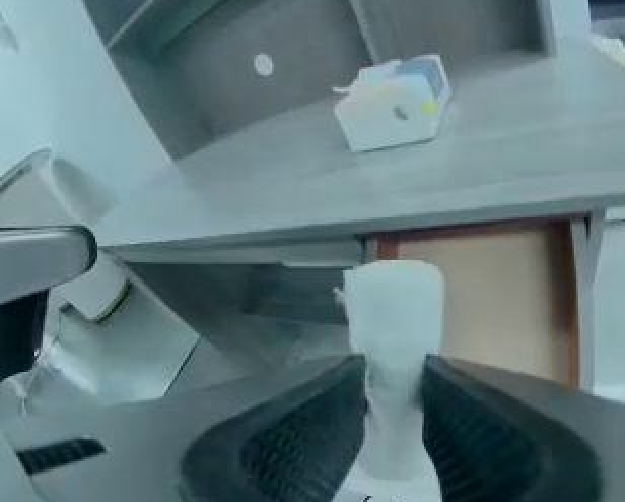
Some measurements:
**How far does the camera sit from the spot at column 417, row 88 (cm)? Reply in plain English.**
The spot at column 417, row 88 is at a depth of 20.0 cm.

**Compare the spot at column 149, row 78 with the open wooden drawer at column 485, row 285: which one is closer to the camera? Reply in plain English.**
Of the two, the spot at column 149, row 78 and the open wooden drawer at column 485, row 285, the one nearest the camera is the open wooden drawer at column 485, row 285.

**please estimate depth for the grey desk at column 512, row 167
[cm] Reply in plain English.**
Along the camera's viewing axis, the grey desk at column 512, row 167 is 14.7 cm out.

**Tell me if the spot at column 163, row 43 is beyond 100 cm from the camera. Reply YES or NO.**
NO

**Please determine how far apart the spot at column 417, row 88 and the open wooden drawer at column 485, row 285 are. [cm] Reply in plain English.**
In the real scene, the spot at column 417, row 88 and the open wooden drawer at column 485, row 285 are separated by 17.9 cm, point to point.

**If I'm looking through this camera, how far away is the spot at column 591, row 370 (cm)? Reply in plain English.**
The spot at column 591, row 370 sits 14.8 cm from the camera.

